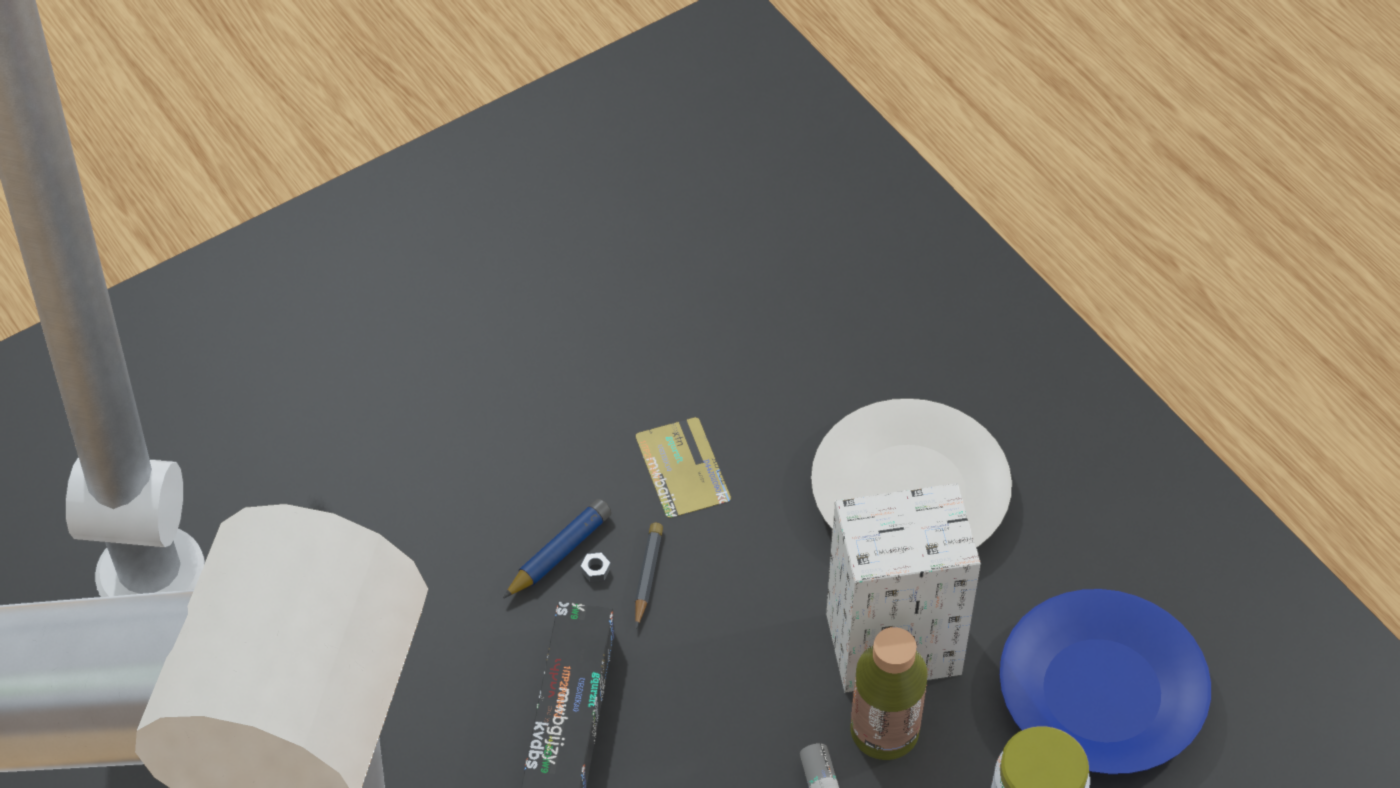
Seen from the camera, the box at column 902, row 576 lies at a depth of 1.7 metres.
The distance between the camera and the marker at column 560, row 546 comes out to 1.9 metres.
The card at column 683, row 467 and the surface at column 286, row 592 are 0.9 metres apart.
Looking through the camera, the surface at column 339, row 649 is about 1.1 metres away.
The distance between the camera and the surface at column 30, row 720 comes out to 1.1 metres.
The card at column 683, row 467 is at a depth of 1.9 metres.
